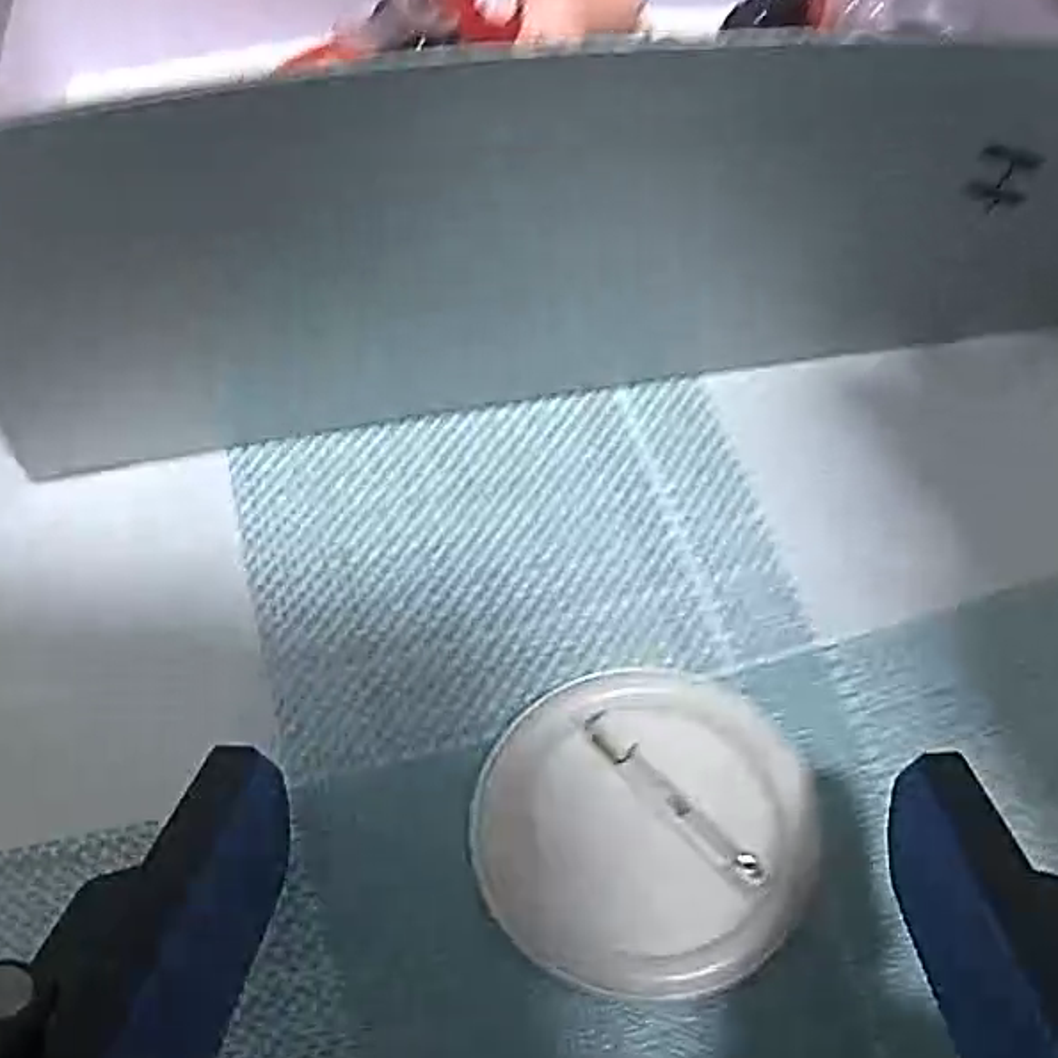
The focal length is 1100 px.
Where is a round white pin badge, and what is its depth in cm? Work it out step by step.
Pixel: (651, 836)
Opposite edges: (473, 797), (818, 874)
Size in pixels = sqrt((818 - 473)**2 + (874 - 797)**2) = 353 px
True size ~ 4.4 cm
Depth = focal length * true size / size in pixels = 1100 * 4.4 / 353 = 13.7 cm
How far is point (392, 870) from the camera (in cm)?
12.3
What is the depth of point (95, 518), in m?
0.142
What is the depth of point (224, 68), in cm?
19.0
